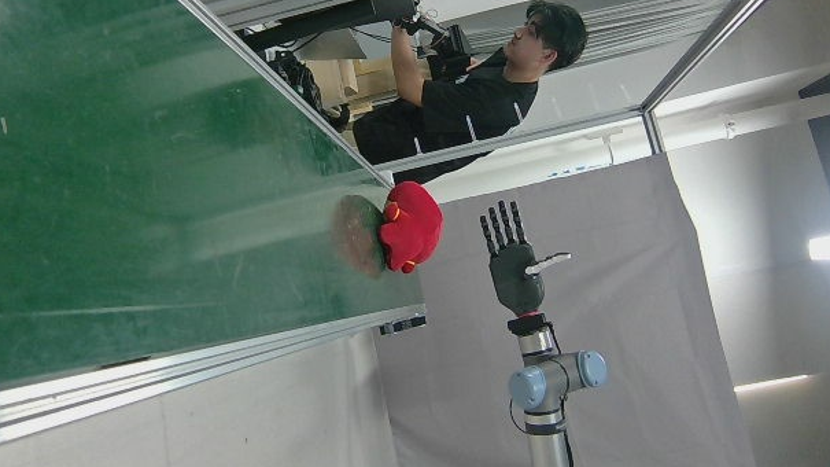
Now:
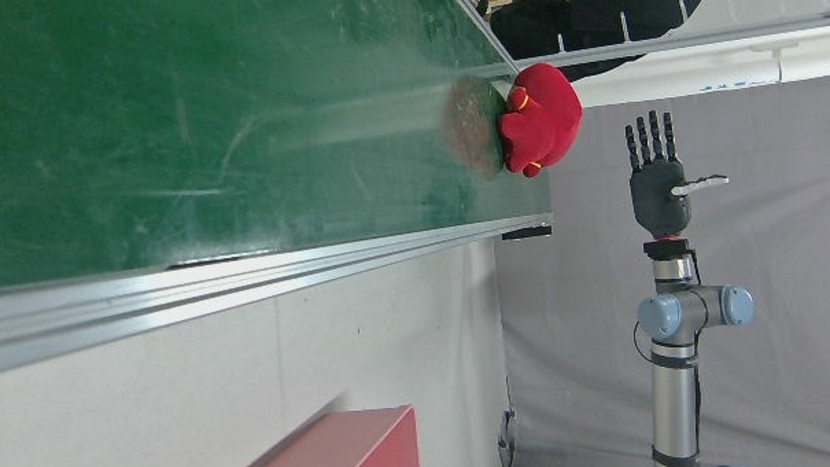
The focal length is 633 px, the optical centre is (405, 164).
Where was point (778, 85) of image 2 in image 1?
[603, 169]
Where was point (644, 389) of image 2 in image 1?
[526, 463]
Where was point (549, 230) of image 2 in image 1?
[424, 319]
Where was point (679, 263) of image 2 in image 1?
[540, 336]
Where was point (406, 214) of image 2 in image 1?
[283, 314]
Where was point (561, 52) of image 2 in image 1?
[419, 154]
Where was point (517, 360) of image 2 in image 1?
[408, 456]
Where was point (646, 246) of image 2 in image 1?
[510, 324]
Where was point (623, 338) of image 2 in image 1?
[503, 417]
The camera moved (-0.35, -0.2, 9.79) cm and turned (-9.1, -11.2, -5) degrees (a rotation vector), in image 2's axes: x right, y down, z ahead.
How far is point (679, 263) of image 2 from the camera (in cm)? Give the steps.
Match in image 1: (540, 336)
Lens distortion: small
With the camera's turn undone = (540, 336) rotated by (9.1, 11.2, 5) degrees = (658, 255)
Shift in x = 658 − 679 = -21 px
Pixels from centre = 658 − 405 = 253 px
Depth = (focal length × move right − pixels from centre × move ahead) / shift = (633 × (-0.35) − 253 × 9.79) / (-21) = (-221.55 − 2476.87) / (-21) = -2698.42 / (-21) = 128.5 cm
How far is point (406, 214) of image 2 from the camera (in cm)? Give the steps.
Match in image 1: (283, 314)
Lens distortion: small
With the camera's turn undone = (283, 314) rotated by (9.1, 11.2, 5) degrees = (402, 203)
Shift in y = 203 − 214 = -11 px
Pixels from centre = 203 − 164 = 39 px
Depth = (focal length × move down − pixels from centre × move ahead) / shift = (633 × (-0.2) − 39 × 9.79) / (-11) = (-126.6 − 381.81) / (-11) = -508.41 / (-11) = 46.2 cm
